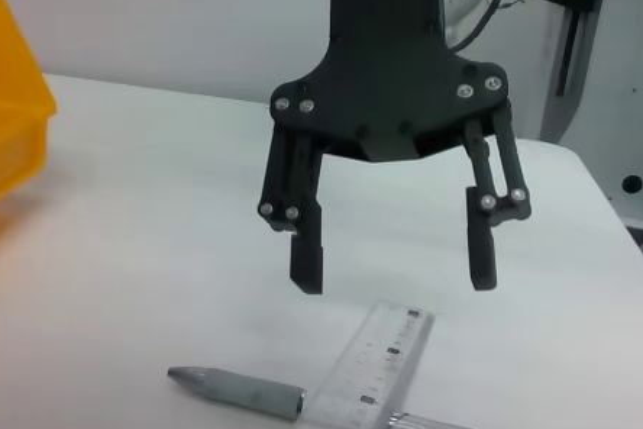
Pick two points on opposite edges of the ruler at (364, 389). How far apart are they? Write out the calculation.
Actual span ≈ 3.1 cm
Endpoints: (331, 371), (397, 407)
Apparent span = sqrt((397 - 331)^2 + (407 - 371)^2) = 75 px
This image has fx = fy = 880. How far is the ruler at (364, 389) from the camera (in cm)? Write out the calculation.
Depth = focal length * actual span / apparent span = 880 * 3.1 / 75 = 36.4 cm
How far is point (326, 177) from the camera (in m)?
0.622
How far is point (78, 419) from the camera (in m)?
0.334
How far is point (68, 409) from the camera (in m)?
0.339
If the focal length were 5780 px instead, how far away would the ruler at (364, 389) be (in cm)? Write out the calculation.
Depth = focal length * actual span / apparent span = 5780 * 3.1 / 75 = 238.9 cm
